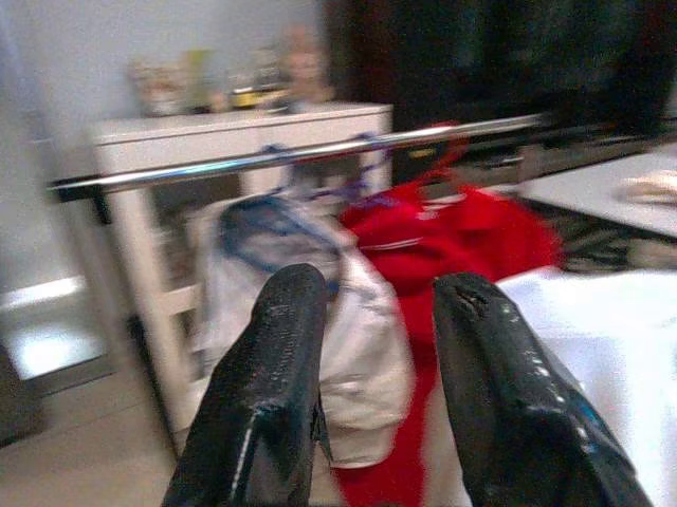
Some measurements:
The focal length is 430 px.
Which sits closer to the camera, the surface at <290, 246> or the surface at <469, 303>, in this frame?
The surface at <469, 303>.

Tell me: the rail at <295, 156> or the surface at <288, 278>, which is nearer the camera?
The surface at <288, 278>.

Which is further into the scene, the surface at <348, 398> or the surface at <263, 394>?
The surface at <348, 398>.

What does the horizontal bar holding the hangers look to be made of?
It looks like shiny metal.

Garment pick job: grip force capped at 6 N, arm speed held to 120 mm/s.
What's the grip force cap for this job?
The grip force is capped at 6 N.

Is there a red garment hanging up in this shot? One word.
Yes

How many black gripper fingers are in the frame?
two fingers

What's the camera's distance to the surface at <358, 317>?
Approximately 0.525 m.

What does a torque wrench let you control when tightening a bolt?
It lets you control how much torque is applied to the bolt.

